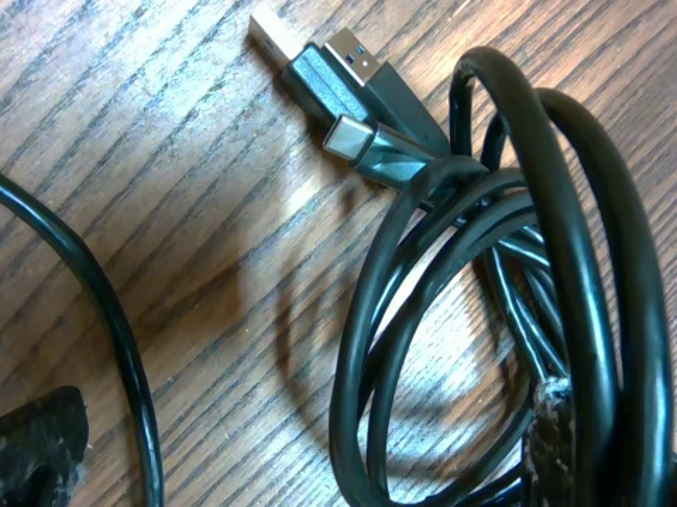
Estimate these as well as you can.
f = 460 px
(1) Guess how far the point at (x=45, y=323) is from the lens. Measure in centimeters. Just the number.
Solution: 9.9
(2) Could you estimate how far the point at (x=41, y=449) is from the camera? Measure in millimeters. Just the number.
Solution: 78
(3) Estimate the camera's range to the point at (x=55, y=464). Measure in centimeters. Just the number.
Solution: 8.2
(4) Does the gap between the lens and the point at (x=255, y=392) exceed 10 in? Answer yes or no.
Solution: No
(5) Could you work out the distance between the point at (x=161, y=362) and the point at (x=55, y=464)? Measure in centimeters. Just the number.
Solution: 3.1
